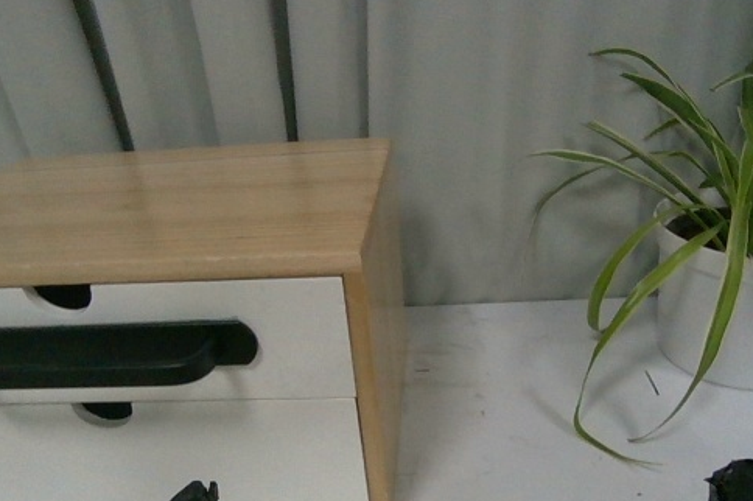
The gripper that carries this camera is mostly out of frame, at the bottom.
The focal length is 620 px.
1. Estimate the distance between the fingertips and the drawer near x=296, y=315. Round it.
24 cm
